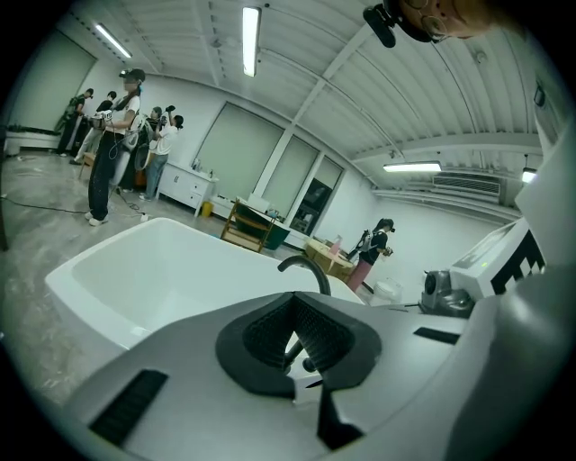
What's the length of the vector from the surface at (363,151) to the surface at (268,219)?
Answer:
259 centimeters
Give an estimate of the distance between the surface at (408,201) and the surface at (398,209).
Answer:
35 centimeters
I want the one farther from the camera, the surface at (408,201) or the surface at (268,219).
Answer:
the surface at (408,201)
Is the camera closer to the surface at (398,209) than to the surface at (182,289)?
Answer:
nope
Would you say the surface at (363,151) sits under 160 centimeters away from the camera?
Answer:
nope
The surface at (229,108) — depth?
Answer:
229 centimeters
